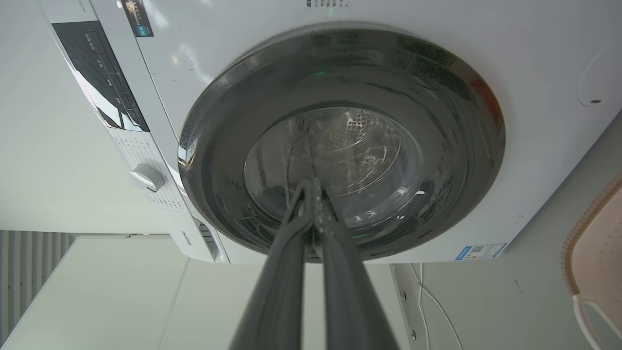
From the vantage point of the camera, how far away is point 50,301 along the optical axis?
1.08m

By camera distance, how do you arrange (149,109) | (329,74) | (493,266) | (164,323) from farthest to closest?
(164,323) > (493,266) > (149,109) > (329,74)

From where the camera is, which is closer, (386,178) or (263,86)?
(263,86)

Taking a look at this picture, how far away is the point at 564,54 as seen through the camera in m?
0.29

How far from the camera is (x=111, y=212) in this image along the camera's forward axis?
44.54 inches

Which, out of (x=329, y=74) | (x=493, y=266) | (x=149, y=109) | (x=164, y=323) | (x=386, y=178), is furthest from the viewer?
(x=164, y=323)

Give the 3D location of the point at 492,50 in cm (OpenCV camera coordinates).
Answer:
(22.8, -15.2, 29.0)

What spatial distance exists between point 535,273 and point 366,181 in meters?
0.46

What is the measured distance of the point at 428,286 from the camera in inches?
40.34

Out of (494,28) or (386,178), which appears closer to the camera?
(494,28)

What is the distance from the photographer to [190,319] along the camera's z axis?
3.475 feet

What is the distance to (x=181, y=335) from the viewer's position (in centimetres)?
101.4

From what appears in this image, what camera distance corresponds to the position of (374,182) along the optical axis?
18.07 inches

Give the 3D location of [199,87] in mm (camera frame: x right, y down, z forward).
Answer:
(-143, -110, 309)

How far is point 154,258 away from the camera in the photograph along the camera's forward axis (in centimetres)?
124.2

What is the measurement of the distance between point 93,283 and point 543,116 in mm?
1736

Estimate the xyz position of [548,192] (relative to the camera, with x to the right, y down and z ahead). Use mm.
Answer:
(476, 40, 457)

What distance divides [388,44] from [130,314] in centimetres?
143.6

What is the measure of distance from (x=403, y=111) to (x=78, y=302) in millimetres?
1591

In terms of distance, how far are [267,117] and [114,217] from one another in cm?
127.5

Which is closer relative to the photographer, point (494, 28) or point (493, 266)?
point (494, 28)

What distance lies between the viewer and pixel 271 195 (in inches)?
18.15

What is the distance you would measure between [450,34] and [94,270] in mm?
1685
